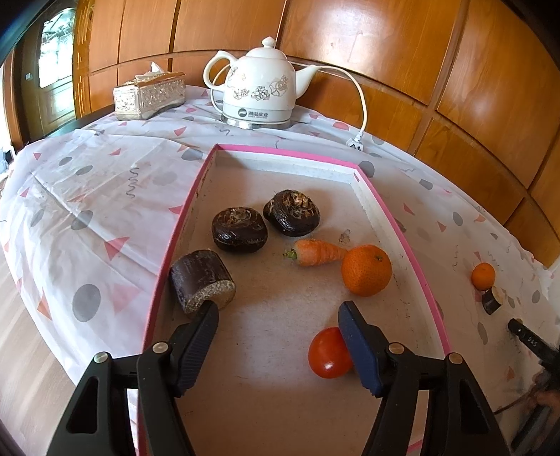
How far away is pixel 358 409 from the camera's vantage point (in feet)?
0.305

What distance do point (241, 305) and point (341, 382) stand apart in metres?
0.083

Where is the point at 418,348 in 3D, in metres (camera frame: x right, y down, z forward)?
(0.110, 0.092, 0.127)

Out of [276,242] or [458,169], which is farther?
[458,169]

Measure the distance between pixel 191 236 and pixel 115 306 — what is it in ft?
0.270

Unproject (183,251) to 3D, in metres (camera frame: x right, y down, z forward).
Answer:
(-0.070, 0.016, 0.146)

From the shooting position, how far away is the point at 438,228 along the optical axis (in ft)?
0.915

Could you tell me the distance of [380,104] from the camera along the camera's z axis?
40.0 cm

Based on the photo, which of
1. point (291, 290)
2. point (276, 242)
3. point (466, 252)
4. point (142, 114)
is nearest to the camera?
point (291, 290)

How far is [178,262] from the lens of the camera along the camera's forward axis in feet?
0.369

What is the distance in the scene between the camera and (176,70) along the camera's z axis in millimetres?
512

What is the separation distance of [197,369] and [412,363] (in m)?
0.086

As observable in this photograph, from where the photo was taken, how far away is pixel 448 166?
400 mm

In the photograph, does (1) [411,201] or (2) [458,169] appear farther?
(2) [458,169]

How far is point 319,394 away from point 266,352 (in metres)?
0.042

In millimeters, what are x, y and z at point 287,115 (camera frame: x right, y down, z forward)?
(16, -229, 404)

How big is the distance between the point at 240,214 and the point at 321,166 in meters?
0.151

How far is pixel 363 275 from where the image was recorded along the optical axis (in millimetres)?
139

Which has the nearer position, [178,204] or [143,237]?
[143,237]

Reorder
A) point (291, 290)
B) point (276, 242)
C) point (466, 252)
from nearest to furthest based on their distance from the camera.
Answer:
point (291, 290) < point (276, 242) < point (466, 252)

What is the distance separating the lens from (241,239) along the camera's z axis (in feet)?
0.496

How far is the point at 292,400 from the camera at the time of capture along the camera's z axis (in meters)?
0.095

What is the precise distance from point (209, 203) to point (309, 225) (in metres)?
0.097
